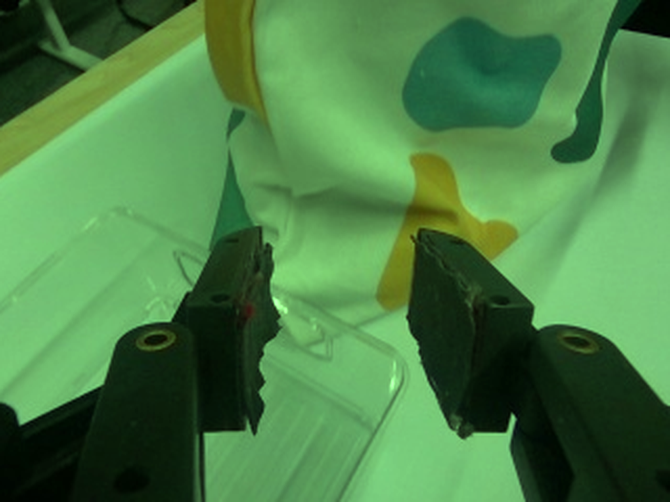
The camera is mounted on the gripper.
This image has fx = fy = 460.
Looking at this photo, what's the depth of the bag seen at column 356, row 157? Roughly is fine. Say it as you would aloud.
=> Twenty-one centimetres.
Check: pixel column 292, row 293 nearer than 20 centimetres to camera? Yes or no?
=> No.
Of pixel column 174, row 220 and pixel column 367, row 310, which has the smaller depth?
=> Pixel column 367, row 310.
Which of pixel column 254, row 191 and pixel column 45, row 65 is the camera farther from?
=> Pixel column 45, row 65.
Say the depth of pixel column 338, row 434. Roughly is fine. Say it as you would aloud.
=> Twenty-two centimetres.
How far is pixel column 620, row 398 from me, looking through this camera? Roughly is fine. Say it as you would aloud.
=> Six centimetres.
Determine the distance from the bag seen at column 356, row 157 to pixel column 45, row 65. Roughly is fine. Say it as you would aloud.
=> One hundred eighty-four centimetres.
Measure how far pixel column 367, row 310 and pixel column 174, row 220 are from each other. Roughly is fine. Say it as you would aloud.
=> Fifteen centimetres.
